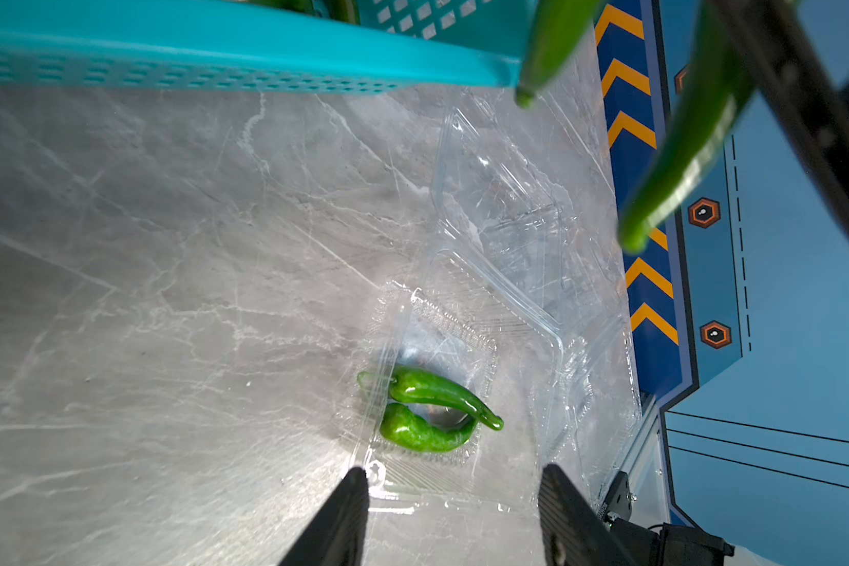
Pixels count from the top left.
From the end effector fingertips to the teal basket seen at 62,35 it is 12 cm.
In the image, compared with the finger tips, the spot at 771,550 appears lower.
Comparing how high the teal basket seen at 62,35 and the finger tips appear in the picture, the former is higher.
